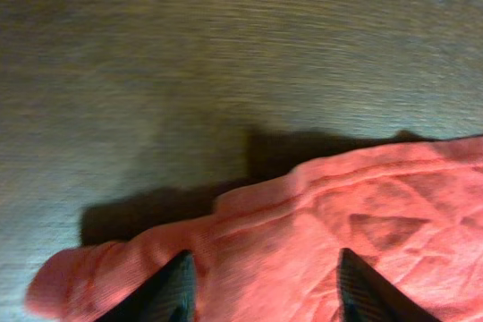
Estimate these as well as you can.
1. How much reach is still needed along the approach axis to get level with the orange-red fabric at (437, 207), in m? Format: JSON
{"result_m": 0.042}
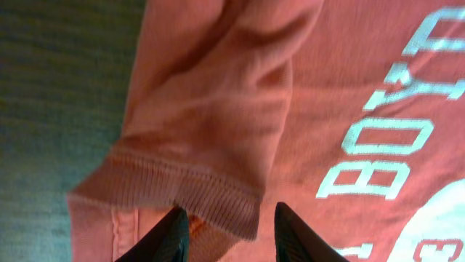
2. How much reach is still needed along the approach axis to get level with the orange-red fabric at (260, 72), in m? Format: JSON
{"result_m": 0.018}
